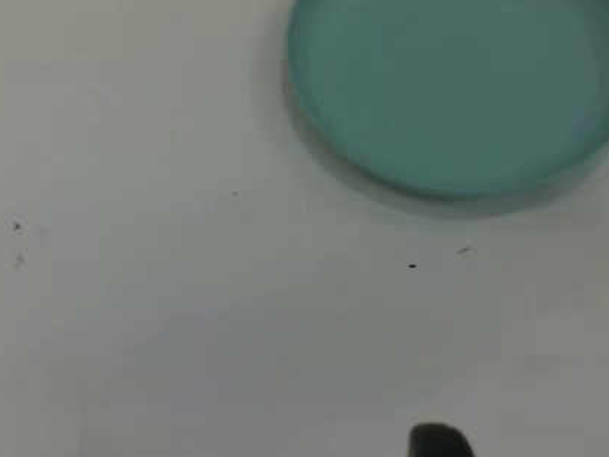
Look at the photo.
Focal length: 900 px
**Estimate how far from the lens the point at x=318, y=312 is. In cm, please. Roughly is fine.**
Around 46 cm.

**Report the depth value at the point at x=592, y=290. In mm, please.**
That's 464 mm.

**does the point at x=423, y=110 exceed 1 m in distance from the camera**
No

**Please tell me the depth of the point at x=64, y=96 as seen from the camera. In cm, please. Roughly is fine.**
Roughly 53 cm.

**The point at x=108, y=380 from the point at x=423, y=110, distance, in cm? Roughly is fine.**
Just about 23 cm.

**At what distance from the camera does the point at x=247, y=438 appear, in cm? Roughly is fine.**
Its depth is about 43 cm.

